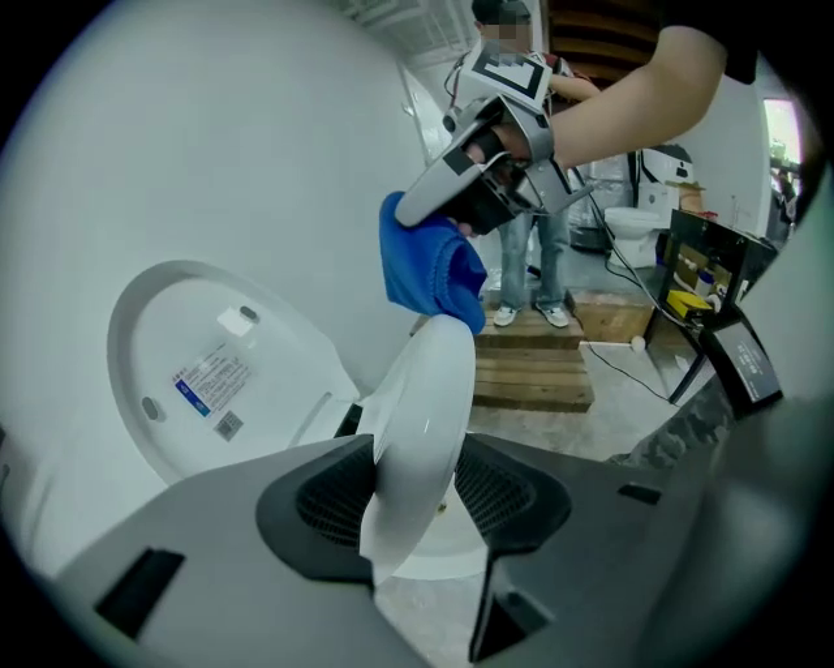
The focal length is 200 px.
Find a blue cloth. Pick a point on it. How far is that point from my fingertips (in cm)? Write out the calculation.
Where the fingertips would meet: pixel (429, 426), depth ≈ 11.0 cm
Blue cloth: pixel (433, 270), depth ≈ 15.0 cm
Ahead = object depth − fingertip depth = 15.0 − 11.0 = 4.0 cm
Right of the fingertips ≈ 0.5 cm
Down from the fingertips ≈ -10.4 cm
Total distance = √(ahead² + right² + down²) = √(4.0² + 0.5² + (-10.4)²) = 11.2 cm
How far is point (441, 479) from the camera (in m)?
0.085
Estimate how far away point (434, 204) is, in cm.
14.1
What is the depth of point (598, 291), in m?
0.979
